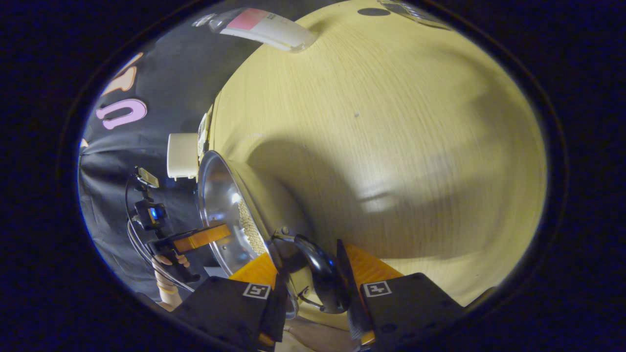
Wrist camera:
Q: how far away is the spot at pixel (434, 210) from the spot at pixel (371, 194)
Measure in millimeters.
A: 55mm.
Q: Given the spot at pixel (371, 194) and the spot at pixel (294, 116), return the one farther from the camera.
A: The spot at pixel (294, 116).
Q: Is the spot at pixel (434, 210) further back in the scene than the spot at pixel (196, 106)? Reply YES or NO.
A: NO.
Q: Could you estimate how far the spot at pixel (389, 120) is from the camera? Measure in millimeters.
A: 105mm.
